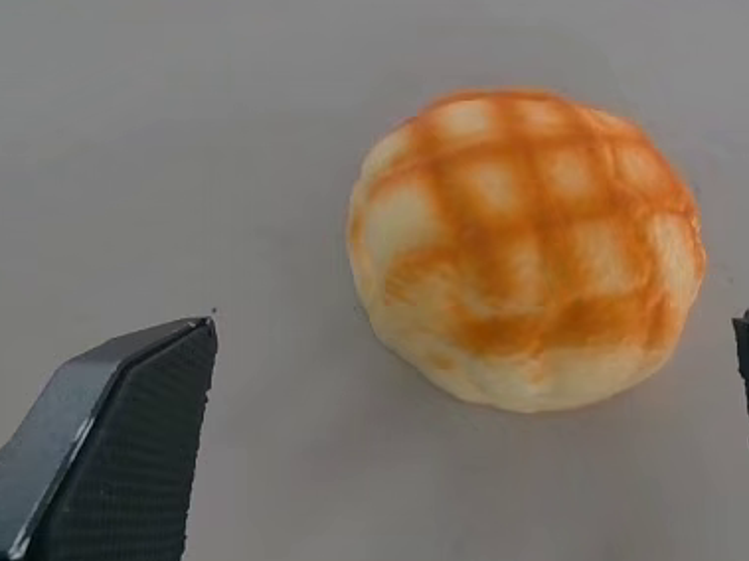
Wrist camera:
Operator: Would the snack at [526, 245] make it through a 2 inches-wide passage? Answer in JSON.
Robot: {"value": false}
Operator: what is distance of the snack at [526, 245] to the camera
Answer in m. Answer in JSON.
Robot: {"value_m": 0.169}
